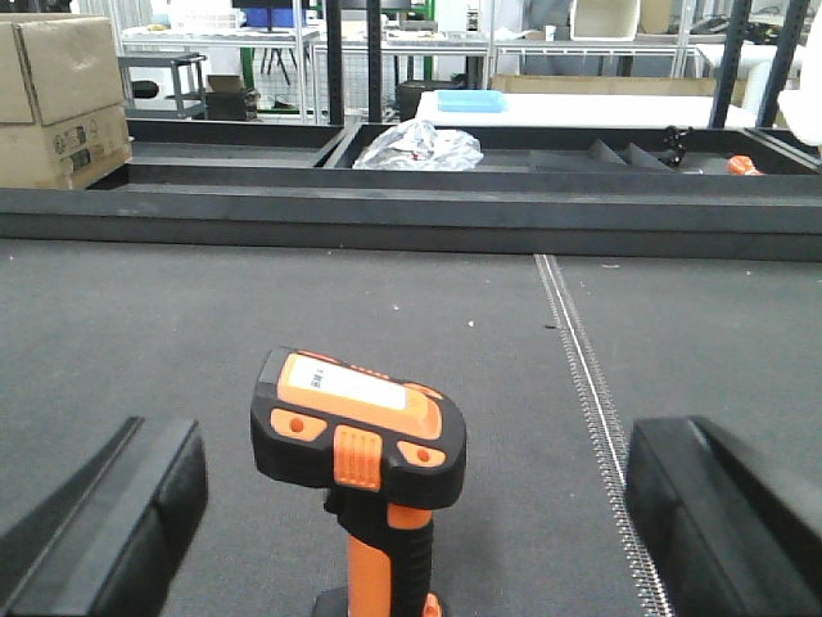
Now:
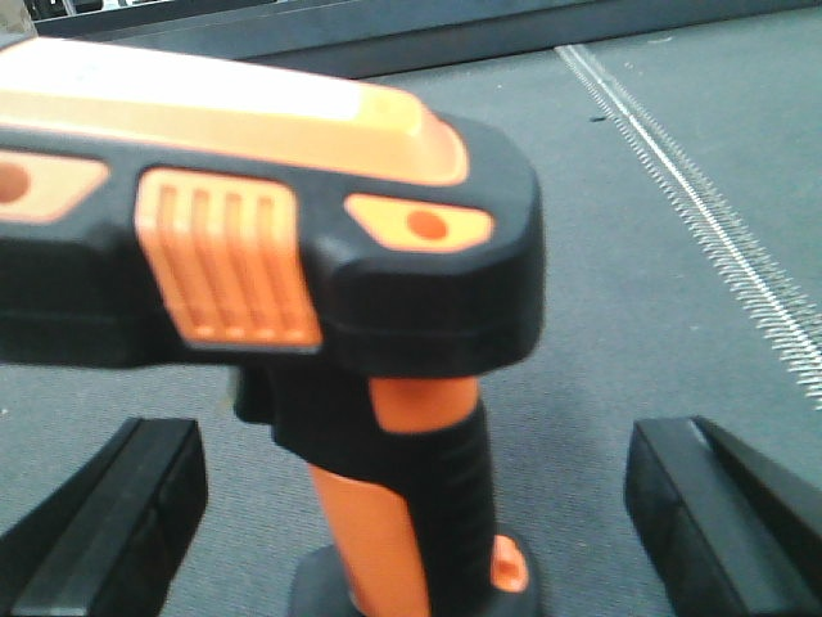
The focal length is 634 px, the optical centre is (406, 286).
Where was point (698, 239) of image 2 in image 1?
[591, 435]
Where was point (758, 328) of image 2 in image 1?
[610, 502]
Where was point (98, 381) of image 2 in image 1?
hidden
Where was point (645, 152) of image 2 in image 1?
[574, 361]
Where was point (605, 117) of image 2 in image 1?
[555, 326]
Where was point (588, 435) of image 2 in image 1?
[493, 551]
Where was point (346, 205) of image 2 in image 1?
[397, 444]
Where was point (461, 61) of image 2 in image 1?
[463, 251]
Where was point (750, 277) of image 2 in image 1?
[616, 467]
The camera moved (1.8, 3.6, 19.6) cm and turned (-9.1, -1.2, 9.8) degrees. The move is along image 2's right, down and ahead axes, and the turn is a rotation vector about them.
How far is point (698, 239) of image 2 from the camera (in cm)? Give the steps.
Match in image 1: (591, 435)
Lens distortion: small
Without the rotation = (591, 435) rotated by (9.1, 1.2, -9.8) degrees = (615, 299)
Shift in x = 615 - 698 = -83 px
Pixels from centre = 615 - 406 = 209 px
Depth = (focal length * move right - pixels from centre * move ahead) / shift = (634 * 1.8 - 209 * 19.6) / (-83) = (1141.2 - 4096.4) / (-83) = -2955.2 / (-83) = 35.6 cm
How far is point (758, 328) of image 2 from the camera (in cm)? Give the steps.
Match in image 1: (610, 502)
Lens distortion: small
Without the rotation = (610, 502) rotated by (9.1, 1.2, -9.8) degrees = (642, 359)
Shift in x = 642 - 758 = -116 px
Pixels from centre = 642 - 406 = 236 px
Depth = (focal length * move right - pixels from centre * move ahead) / shift = (634 * 1.8 - 236 * 19.6) / (-116) = (1141.2 - 4625.6) / (-116) = -3484.4 / (-116) = 30.0 cm
